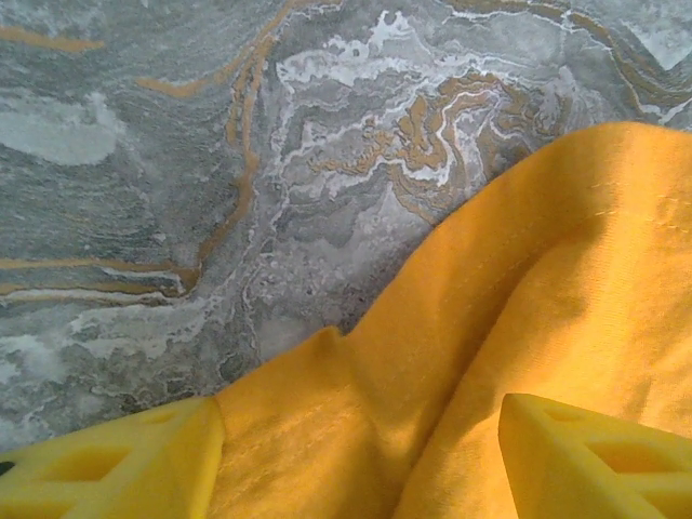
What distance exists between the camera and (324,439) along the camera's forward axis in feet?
0.320

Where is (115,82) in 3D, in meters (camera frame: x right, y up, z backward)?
(-0.046, 0.035, -0.082)

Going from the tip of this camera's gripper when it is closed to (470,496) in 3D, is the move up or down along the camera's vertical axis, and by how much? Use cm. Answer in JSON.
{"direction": "down", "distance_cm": 2.1}

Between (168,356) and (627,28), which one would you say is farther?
(627,28)

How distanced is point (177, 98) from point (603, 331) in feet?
0.371

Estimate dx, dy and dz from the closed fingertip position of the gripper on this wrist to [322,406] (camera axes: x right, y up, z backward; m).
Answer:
(-0.008, 0.002, -0.004)

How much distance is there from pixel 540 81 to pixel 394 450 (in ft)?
0.331

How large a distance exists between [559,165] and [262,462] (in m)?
0.100

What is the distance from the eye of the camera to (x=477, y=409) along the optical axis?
3.94 inches

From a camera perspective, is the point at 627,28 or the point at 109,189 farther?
the point at 627,28

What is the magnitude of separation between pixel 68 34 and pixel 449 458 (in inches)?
4.67

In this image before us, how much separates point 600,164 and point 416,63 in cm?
5.1

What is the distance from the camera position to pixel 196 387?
0.305 feet

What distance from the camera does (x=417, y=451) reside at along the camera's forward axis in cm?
10.3

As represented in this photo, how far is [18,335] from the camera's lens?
8.2 cm

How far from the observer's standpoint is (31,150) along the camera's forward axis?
3.11 inches

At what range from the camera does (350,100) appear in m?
0.096

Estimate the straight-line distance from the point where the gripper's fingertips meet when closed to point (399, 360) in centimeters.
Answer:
1.7

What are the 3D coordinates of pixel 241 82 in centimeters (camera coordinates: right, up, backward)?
(-2.3, 3.7, -8.9)

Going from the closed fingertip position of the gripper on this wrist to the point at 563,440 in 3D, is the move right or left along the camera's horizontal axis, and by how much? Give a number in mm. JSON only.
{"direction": "right", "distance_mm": 33}

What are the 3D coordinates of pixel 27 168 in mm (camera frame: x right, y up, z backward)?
(-61, 17, -79)

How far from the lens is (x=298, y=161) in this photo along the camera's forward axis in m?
0.094

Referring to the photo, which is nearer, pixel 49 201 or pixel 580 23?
pixel 49 201

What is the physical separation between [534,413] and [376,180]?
5.9 cm

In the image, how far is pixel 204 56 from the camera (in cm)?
8.6
